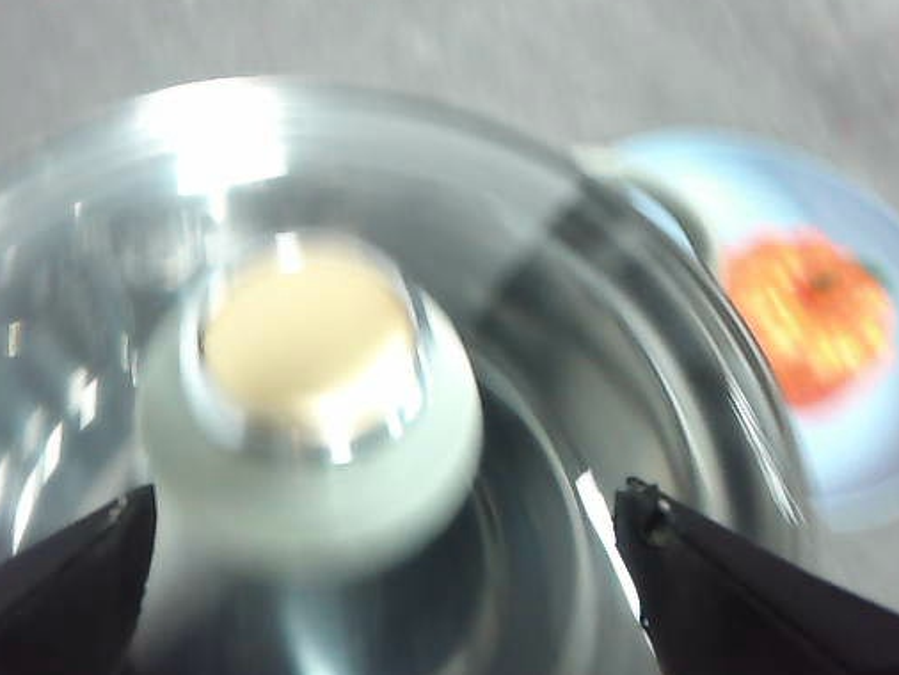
What's the fingertip-to-target distance if the target is the knob located at (315, 388)? Answer in a sentence. The knob located at (315, 388) sits 25 mm from the gripper's fingertips.
